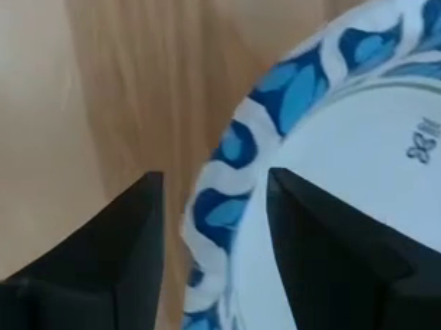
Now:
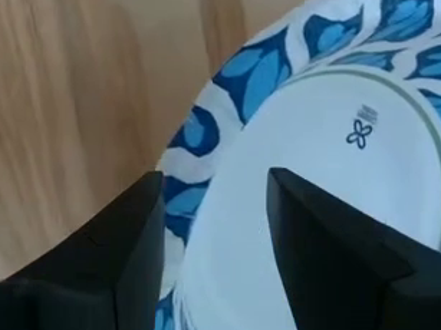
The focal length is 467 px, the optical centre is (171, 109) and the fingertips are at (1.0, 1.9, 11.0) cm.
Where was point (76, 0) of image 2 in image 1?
[220, 44]
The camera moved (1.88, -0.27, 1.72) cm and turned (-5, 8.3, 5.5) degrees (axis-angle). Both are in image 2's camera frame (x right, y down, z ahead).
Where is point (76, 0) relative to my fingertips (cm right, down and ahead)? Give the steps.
Match in image 1: (220, 44)
Lens distortion: small
With the camera's turn undone = (220, 44) rotated by (5, -8.3, -5.5) degrees = (144, 1)
Disparity in x = 144 − 76 = 68 px
Pixels from centre = 144 − 171 = -27 px
Depth = (focal length × move right − pixels from centre × move ahead) ÷ disparity = (467 × 1.88 − (-27) × 1.72) ÷ 68 = (877.96 − (-46.44)) ÷ 68 = 924.4 ÷ 68 = 13.6 cm
Right of the camera = (x − centre x) × depth ÷ focal length = (76 − 171) × 13.6 ÷ 467 = -2.8 cm
Down from the camera = (y − centre y) × depth ÷ focal length = (0 − 109) × 13.6 ÷ 467 = -3.2 cm
Offset = (right, down, depth) − fingertips = (-2.8, -3.2, 13.6) − (1.0, 1.9, 11.0) = (-3.8, -5.1, 2.6) cm
If I closed now, would that point be between the fingertips? no
